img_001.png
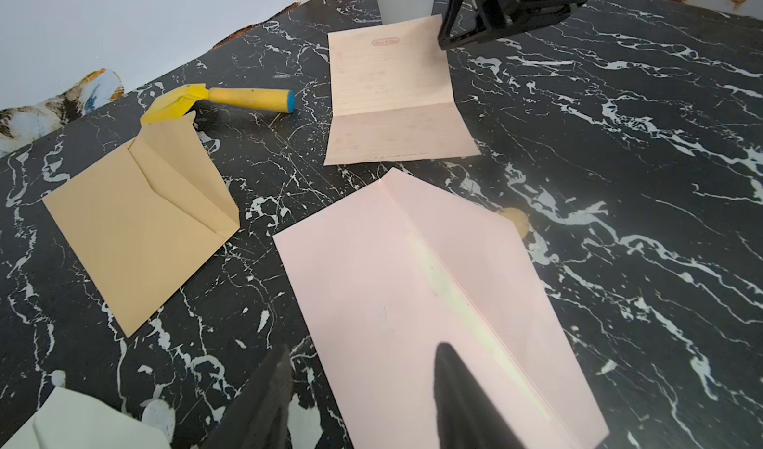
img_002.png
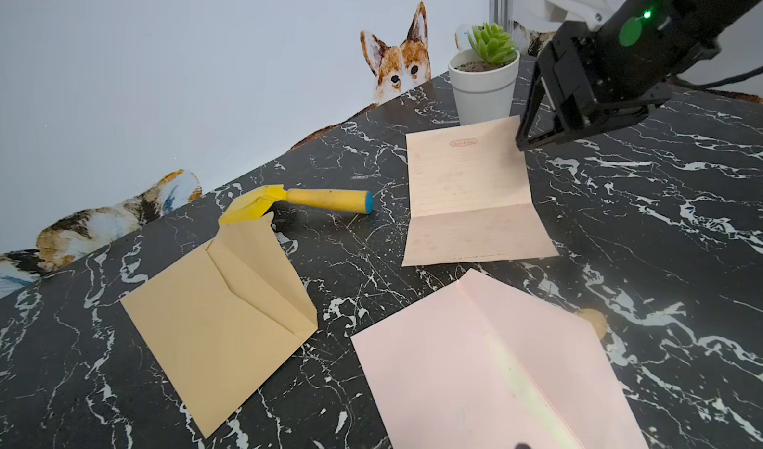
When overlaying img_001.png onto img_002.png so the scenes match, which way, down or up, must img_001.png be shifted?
down
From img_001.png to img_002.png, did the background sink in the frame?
yes
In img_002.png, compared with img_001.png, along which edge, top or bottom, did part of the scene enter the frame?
top
